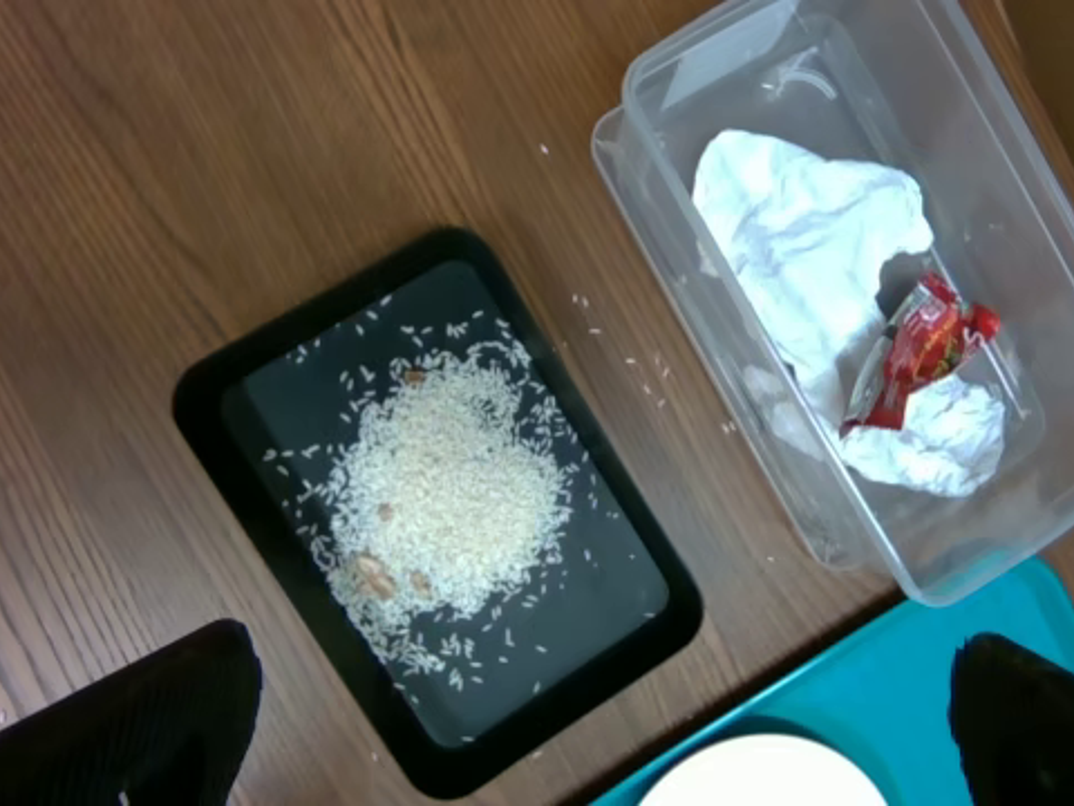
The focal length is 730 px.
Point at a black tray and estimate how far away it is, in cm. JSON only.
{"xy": [260, 399], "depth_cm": 40.8}
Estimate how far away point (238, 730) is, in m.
0.09
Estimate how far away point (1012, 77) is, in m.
0.50
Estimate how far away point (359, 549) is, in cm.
41.5
